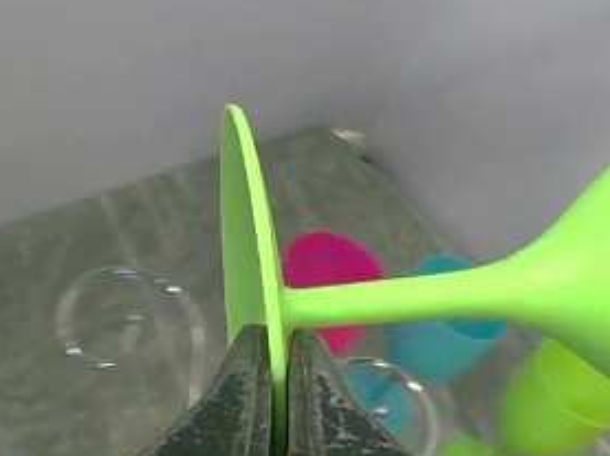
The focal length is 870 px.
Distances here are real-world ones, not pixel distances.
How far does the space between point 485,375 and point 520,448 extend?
7.08 inches

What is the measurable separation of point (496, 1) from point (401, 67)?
0.498 ft

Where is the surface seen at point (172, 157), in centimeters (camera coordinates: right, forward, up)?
(-13.3, 86.8, 7.1)

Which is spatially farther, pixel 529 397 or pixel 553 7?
pixel 553 7

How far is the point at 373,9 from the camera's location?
2.963 feet

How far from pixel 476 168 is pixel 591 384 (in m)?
0.33

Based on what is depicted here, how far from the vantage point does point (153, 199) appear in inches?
33.24

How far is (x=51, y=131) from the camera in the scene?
27.70 inches

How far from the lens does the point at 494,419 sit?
32.74 inches

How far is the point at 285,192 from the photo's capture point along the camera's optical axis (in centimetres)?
93.0

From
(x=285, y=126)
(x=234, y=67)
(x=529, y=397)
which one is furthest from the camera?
(x=285, y=126)

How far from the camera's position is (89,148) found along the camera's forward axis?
758 mm

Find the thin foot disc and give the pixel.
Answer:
(243, 223)

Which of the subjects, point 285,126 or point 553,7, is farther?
point 285,126

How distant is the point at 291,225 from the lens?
2.952ft

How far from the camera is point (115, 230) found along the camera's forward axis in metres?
0.80

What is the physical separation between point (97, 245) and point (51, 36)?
0.720 ft

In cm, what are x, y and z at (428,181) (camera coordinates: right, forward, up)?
(14.6, 102.6, 5.4)
